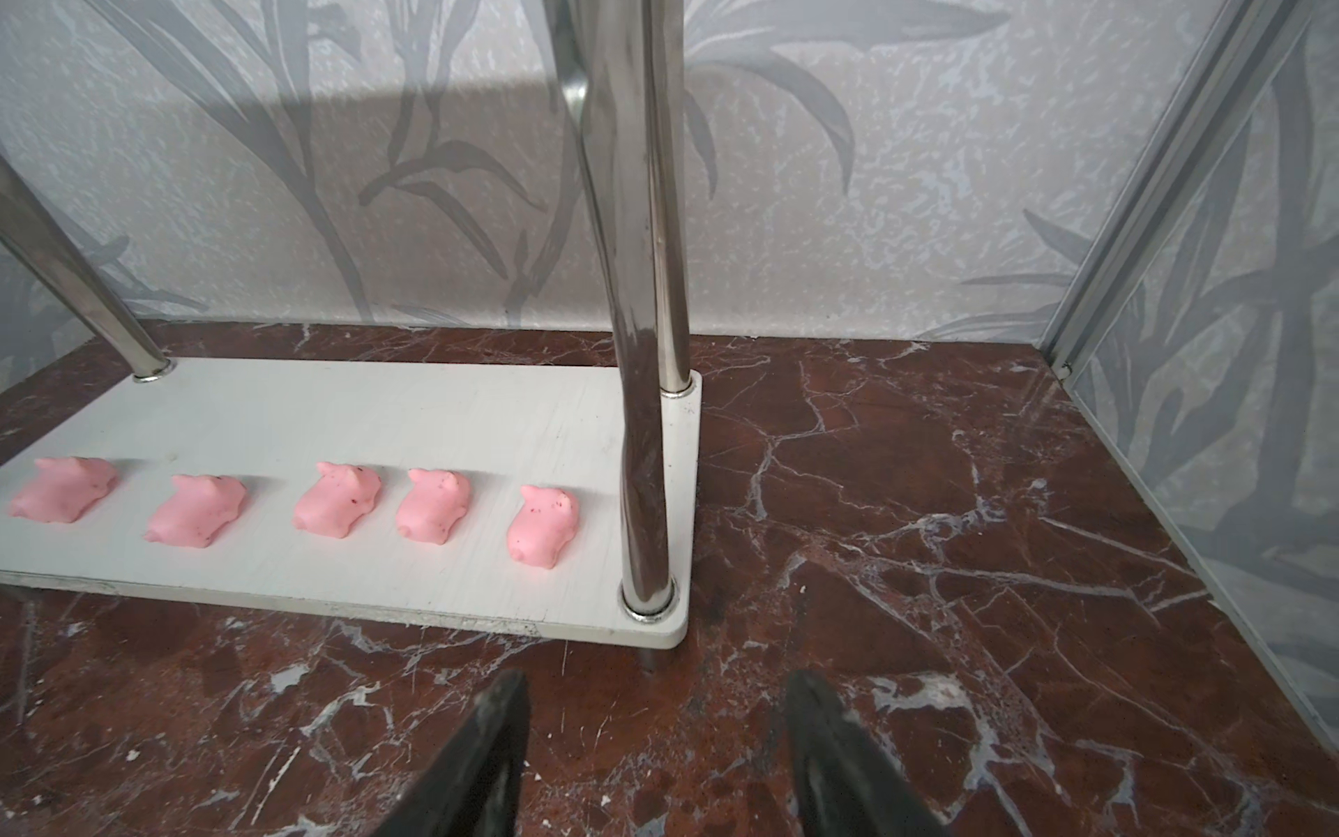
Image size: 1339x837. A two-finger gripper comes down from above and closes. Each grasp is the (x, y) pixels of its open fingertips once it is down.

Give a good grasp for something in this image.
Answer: [[497, 529], [600, 545]]

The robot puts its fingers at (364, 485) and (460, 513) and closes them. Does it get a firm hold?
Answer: No

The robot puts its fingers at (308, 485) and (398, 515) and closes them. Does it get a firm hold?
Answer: Yes

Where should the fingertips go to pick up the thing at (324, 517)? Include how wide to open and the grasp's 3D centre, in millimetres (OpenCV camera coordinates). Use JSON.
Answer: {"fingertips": [[305, 565], [375, 464]], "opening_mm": 70, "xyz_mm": [-186, 50, 283]}

